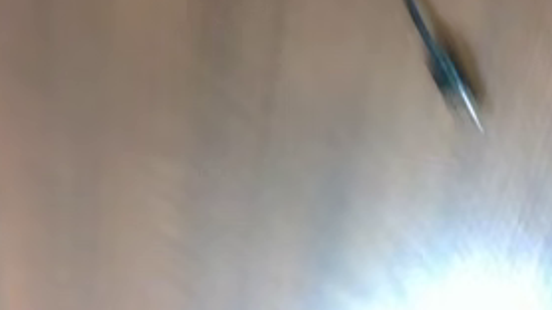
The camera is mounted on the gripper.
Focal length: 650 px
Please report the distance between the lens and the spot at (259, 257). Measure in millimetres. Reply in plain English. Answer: Maybe 369mm.
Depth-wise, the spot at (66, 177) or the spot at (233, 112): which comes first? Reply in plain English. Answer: Closer: the spot at (233, 112)
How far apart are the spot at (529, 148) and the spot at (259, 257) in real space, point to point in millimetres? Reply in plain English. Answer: Roughly 172mm.
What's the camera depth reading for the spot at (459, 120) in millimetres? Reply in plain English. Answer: That's 265mm.
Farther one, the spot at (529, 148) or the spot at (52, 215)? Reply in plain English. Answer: I think the spot at (52, 215).
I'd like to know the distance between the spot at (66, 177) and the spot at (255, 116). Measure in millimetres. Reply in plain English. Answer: About 169mm.
